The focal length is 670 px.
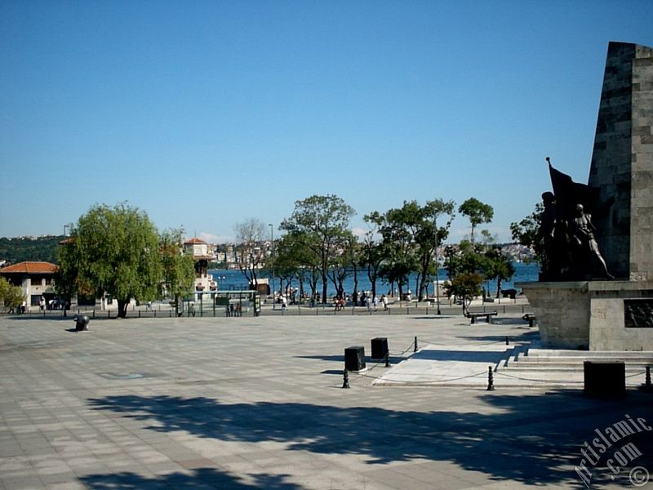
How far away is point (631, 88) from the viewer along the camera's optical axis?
21062 millimetres

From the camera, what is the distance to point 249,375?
890 inches

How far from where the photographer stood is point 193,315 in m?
55.1

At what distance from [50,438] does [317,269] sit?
61.8 m

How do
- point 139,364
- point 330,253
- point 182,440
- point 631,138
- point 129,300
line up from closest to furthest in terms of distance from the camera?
point 182,440 → point 631,138 → point 139,364 → point 129,300 → point 330,253

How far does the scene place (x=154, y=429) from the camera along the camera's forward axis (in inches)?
575

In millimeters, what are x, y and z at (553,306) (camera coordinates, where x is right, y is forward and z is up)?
(7188, 21141, -1956)

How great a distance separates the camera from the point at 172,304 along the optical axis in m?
58.4

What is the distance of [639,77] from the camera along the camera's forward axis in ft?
68.8

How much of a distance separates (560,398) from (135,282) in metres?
40.3

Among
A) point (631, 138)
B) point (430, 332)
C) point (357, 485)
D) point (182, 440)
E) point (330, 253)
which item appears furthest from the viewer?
point (330, 253)

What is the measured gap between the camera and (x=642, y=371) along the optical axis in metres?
19.3

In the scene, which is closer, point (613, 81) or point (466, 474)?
point (466, 474)

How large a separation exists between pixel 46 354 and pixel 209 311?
25486 mm

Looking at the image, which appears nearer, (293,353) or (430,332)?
(293,353)

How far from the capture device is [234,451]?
41.6ft

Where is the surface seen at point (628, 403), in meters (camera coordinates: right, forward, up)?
(7.33, 16.19, -3.84)

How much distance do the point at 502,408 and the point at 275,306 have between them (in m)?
53.0

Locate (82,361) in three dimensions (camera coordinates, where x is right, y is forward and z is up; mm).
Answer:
(-10047, 27469, -4796)

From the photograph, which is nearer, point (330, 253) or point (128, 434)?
point (128, 434)

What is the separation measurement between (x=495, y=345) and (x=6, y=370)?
19373 millimetres

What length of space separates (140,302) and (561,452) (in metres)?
48.3

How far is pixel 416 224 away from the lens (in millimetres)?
70438
